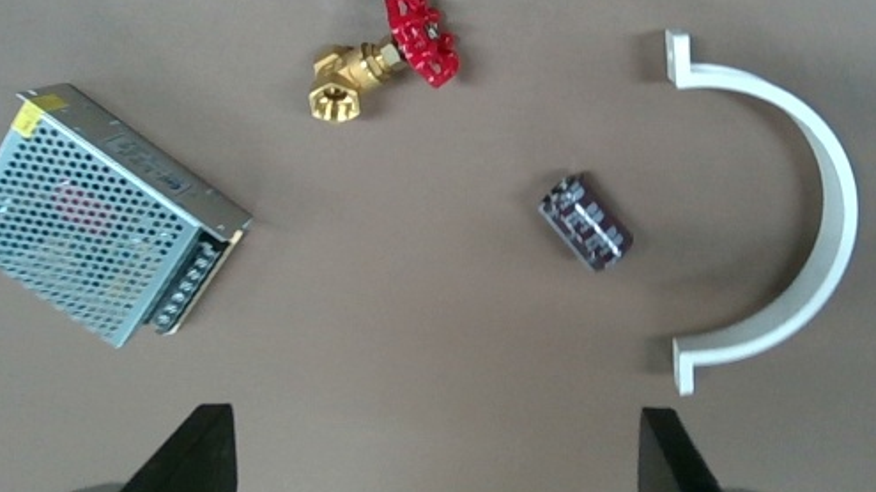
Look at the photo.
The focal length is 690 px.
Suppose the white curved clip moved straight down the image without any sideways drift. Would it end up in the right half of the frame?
yes
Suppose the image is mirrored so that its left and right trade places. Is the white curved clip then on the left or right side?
left
